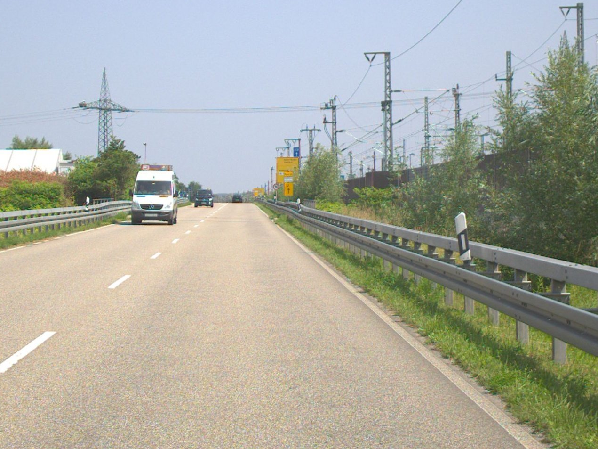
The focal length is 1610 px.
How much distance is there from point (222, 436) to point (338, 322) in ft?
29.5

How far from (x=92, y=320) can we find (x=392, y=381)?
656 cm

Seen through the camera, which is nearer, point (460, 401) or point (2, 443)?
point (2, 443)

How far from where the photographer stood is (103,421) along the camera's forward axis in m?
10.6

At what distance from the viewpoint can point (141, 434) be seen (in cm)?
1000

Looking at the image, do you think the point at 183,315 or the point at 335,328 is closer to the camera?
the point at 335,328

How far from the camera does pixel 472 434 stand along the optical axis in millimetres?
10281

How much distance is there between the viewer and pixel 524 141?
28503 mm

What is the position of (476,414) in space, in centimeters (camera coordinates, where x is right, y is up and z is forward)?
(124, -131, 1124)

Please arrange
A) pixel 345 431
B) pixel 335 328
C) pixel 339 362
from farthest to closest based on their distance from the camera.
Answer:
pixel 335 328, pixel 339 362, pixel 345 431

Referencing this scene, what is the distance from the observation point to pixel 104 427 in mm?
10303

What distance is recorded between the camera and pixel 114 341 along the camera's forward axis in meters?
16.2

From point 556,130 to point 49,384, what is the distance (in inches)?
672

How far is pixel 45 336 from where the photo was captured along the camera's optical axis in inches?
656

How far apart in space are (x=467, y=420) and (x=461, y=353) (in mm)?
4147

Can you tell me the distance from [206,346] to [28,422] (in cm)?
547

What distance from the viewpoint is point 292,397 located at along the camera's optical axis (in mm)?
11920

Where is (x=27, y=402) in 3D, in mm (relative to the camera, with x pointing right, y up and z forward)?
(-1940, -1262, 11471)

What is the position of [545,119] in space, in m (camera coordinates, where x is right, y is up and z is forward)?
(4.37, 1.84, 28.70)

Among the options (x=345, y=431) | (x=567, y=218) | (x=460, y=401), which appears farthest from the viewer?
(x=567, y=218)

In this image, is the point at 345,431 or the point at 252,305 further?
the point at 252,305

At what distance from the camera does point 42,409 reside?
36.5 feet

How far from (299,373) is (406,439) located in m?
3.51
